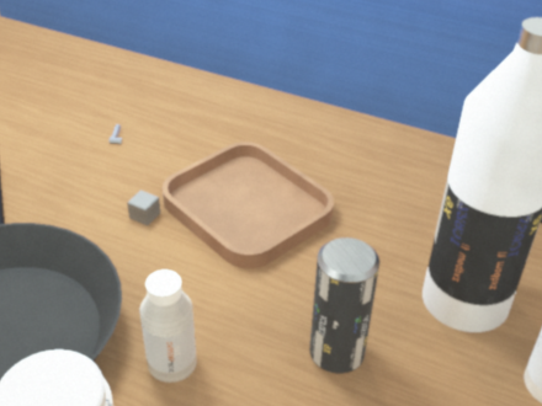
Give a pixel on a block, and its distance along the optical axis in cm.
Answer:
[143, 208], 84.7 cm

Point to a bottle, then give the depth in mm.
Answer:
(168, 327), 651 mm

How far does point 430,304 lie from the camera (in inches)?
30.31

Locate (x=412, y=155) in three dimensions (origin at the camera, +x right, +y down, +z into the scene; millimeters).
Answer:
(180, -61, 974)

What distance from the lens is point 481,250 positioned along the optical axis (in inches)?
26.99

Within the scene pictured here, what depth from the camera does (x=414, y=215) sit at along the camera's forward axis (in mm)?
886

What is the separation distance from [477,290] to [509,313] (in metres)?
0.081

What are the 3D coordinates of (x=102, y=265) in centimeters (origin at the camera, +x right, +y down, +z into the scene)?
(-17.2, 6.4, 76.3)

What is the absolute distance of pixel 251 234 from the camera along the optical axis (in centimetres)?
85.2

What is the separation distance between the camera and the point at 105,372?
70.9 cm

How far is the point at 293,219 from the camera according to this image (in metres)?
0.872

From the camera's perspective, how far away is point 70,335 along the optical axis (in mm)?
736

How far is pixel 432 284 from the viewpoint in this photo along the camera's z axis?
75.5cm
